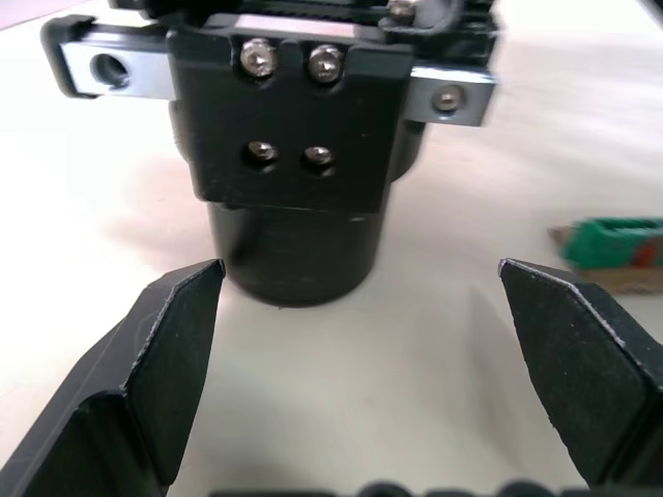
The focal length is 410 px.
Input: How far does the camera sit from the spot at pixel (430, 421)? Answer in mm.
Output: roughly 90 mm
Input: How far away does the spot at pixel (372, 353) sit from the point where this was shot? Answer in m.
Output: roughly 0.101 m
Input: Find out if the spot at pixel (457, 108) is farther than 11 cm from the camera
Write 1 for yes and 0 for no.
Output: 0
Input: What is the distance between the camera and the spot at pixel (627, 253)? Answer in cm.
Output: roughly 11.5 cm
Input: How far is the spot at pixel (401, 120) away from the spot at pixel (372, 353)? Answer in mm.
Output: roughly 57 mm
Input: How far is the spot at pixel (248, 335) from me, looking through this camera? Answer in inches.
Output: roughly 4.0 in
